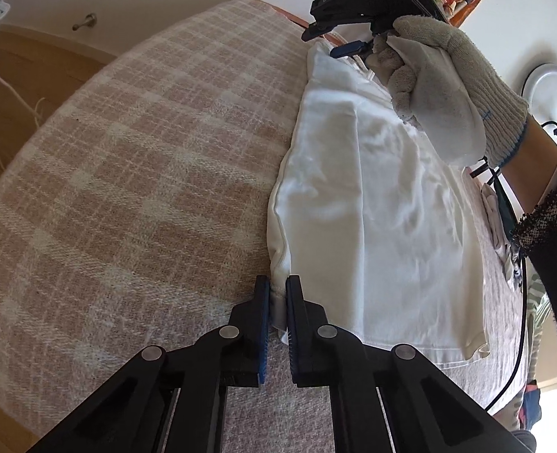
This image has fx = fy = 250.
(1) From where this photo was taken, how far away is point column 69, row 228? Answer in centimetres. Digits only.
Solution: 9.1
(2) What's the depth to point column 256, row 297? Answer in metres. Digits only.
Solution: 0.099
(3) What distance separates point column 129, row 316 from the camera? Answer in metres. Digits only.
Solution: 0.092
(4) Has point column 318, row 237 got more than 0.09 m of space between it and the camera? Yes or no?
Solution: yes
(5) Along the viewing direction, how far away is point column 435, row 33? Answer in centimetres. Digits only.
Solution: 11.7
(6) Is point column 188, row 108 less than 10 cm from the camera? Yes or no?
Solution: no
